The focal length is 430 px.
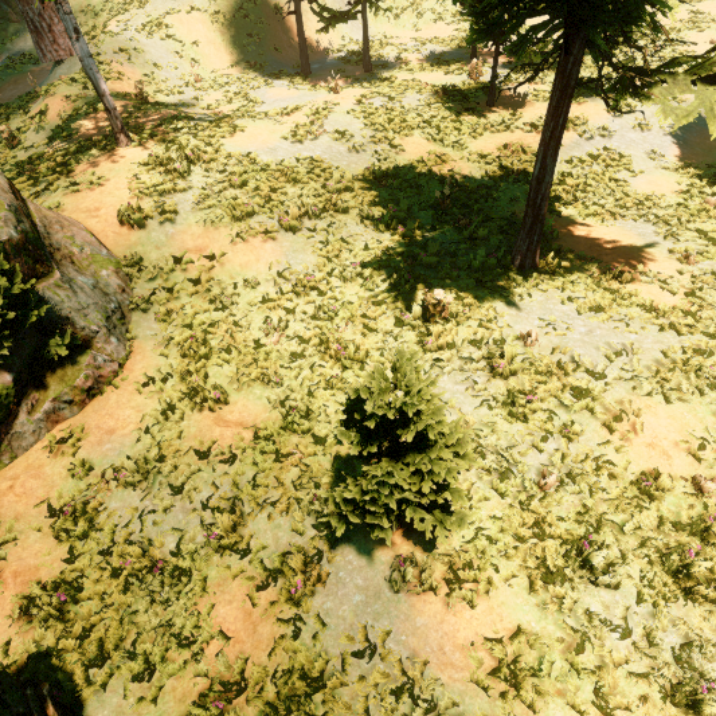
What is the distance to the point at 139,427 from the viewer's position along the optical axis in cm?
828

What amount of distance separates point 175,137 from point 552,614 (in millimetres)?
15670

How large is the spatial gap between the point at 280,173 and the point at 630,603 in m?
12.9

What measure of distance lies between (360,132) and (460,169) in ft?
12.2

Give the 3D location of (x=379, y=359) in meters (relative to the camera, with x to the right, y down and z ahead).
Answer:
(0.44, 0.05, 9.17)

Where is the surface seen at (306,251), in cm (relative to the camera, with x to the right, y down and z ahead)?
(-135, -273, 1132)

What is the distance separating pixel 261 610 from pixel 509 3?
9.55m

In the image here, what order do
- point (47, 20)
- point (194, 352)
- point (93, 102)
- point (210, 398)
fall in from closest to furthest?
point (210, 398), point (194, 352), point (93, 102), point (47, 20)

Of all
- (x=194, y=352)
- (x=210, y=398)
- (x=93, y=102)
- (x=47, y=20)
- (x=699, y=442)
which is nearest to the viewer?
(x=699, y=442)

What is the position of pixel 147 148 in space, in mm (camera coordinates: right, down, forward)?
(-6552, -6445, 13475)

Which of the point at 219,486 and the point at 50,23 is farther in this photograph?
the point at 50,23

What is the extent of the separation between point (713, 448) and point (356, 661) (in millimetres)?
6341

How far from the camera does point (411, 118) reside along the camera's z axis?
16.4 meters

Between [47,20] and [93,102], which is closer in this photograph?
[93,102]

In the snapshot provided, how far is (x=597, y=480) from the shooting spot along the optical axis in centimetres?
690

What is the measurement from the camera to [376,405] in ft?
13.5

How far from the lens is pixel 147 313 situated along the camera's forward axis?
1009 centimetres

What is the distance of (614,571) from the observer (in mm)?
5914

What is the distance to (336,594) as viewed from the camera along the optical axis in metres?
6.00

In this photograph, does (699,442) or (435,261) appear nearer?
(699,442)

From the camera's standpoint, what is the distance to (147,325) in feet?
32.5

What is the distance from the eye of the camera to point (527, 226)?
10.3 meters

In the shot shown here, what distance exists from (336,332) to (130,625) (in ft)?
21.6
